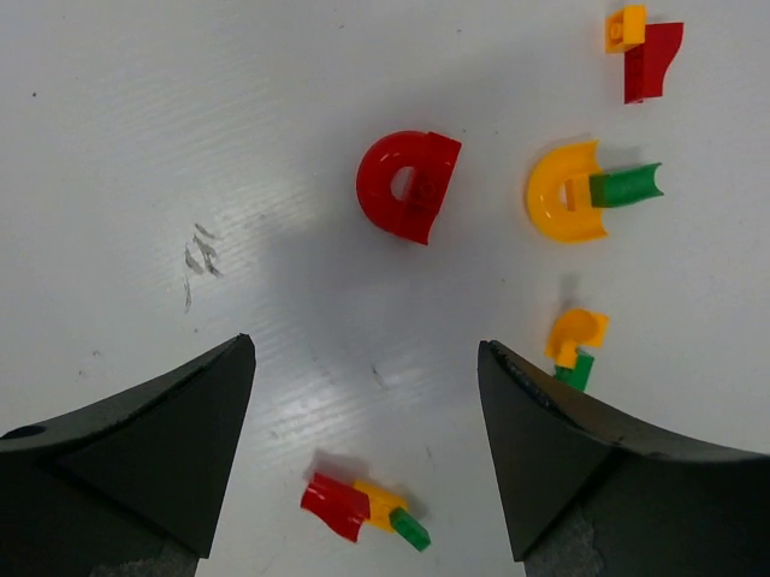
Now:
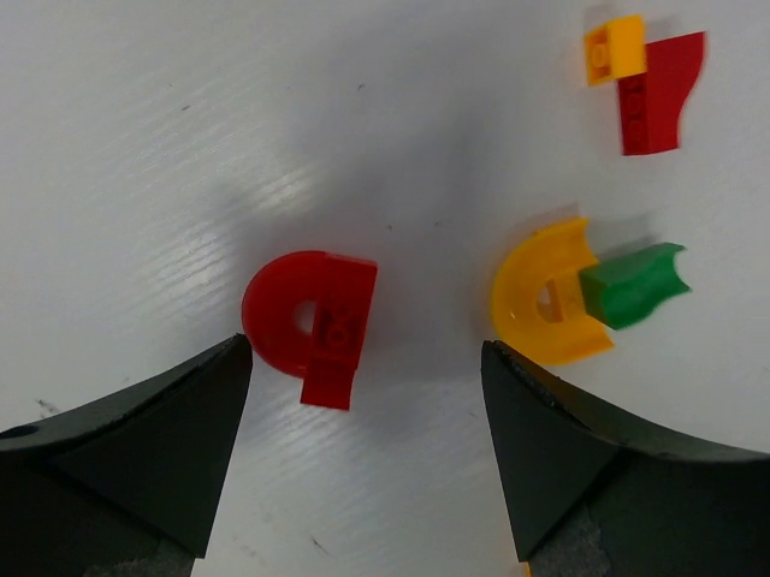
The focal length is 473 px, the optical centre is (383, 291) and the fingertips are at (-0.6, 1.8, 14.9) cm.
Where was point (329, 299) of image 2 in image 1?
[426, 162]
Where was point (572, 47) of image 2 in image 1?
[597, 26]
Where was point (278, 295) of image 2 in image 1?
[388, 158]
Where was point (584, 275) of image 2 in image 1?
[592, 179]
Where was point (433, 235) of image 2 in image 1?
[492, 139]
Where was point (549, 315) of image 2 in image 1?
[566, 205]
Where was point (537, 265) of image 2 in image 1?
[561, 168]
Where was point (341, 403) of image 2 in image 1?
[421, 238]
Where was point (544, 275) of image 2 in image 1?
[565, 176]
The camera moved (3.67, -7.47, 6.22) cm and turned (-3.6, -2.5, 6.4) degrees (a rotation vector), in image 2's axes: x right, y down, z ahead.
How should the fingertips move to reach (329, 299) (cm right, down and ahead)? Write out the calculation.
Match in image 1: (426, 162)
Lens distortion: small
Corrected for the turn = (426, 162) rotated by (3.6, 2.5, -6.4) degrees = (431, 124)
Shift in y = 124 - 299 = -175 px
Pixels from centre = 124 - 291 = -167 px
Depth = (focal length * move down - pixels from centre * move ahead) / shift = (473 * (-7.47) - (-167) * 6.22) / (-175) = (-3533.31 - (-1038.74)) / (-175) = -2494.57 / (-175) = 14.3 cm
Right of the camera = (x - centre x) * depth / focal length = (329 - 383) * 14.3 / 473 = -1.6 cm
Down from the camera = (y - centre y) * depth / focal length = (299 - 291) * 14.3 / 473 = 0.2 cm
Offset = (right, down, depth) - fingertips = (-1.6, 0.2, 14.3) - (-0.6, 1.8, 14.9) = (-1.0, -1.6, -0.6) cm
Between the fingers? maybe
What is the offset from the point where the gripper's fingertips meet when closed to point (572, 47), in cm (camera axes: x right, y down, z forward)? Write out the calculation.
Match in image 1: (597, 26)
Lens distortion: small
Corrected for the turn = (597, 26) rotated by (3.6, 2.5, -6.4) degrees = (597, -46)
Shift in y = -46 - 47 = -93 px
Pixels from centre = -46 - 291 = -337 px
Depth = (focal length * move down - pixels from centre * move ahead) / shift = (473 * (-7.47) - (-337) * 6.22) / (-93) = (-3533.31 - (-2096.14)) / (-93) = -1437.17 / (-93) = 15.5 cm
Right of the camera ≈ 6.2 cm
Down from the camera ≈ -8.2 cm
Offset = (right, down, depth) - fingertips = (6.2, -8.2, 15.5) - (-0.6, 1.8, 14.9) = (6.8, -10.0, 0.6) cm
Between the fingers? no
